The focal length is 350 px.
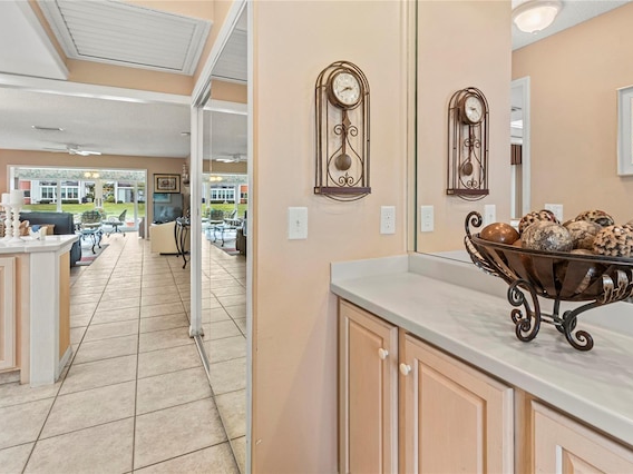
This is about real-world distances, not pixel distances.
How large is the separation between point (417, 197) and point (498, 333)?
829 mm

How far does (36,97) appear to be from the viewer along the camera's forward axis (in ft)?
15.0

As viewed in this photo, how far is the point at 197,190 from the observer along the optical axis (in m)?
3.18

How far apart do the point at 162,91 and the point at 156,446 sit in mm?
2802

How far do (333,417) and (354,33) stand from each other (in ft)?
5.24

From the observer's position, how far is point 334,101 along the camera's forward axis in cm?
139

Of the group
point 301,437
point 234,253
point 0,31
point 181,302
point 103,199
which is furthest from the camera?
point 103,199

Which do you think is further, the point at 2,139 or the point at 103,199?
the point at 103,199

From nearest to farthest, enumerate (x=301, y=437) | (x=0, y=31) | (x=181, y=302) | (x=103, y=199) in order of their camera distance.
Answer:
(x=301, y=437) < (x=0, y=31) < (x=181, y=302) < (x=103, y=199)

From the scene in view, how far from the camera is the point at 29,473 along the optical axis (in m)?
1.58

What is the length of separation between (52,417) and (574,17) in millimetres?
2989

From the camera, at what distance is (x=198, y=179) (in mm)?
3152

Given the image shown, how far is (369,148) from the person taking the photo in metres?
1.50

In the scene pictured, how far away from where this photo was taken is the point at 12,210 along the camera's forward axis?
2.42 meters

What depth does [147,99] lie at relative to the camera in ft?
10.1

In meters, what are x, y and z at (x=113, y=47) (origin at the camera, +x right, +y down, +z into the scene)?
(-1.57, -1.47, 2.67)

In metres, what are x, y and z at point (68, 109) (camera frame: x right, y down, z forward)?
(-3.68, -1.89, 5.11)

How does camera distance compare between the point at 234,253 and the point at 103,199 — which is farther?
the point at 103,199

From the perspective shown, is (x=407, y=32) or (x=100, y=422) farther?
(x=100, y=422)

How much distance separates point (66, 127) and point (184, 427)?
259 inches

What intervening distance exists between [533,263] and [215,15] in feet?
7.67

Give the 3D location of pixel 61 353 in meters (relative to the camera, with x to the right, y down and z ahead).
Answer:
(-1.85, 0.85, 2.50)

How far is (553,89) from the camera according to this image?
1.12m
